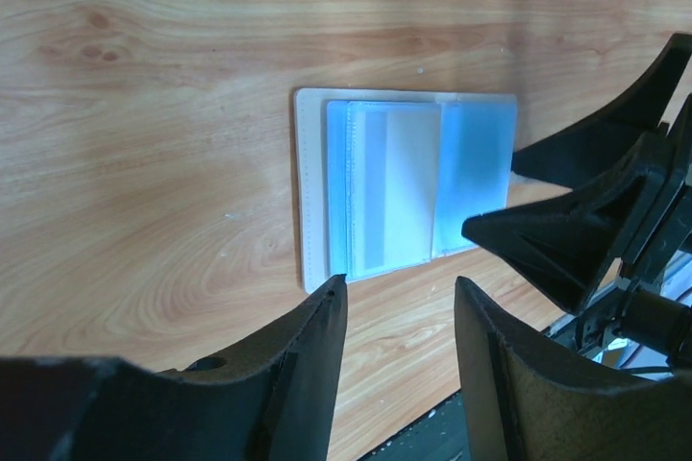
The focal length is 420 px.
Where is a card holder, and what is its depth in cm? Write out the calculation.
Location: (420, 154)
Endpoints: (420, 103), (420, 262)
Apparent size = 262 - 103 = 159 px
True size ≈ 9.5 cm
Depth = focal length * true size / apparent size = 420 * 9.5 / 159 = 25.1 cm
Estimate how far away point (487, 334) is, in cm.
9.3
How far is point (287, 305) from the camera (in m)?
0.221
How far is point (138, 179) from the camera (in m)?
0.162
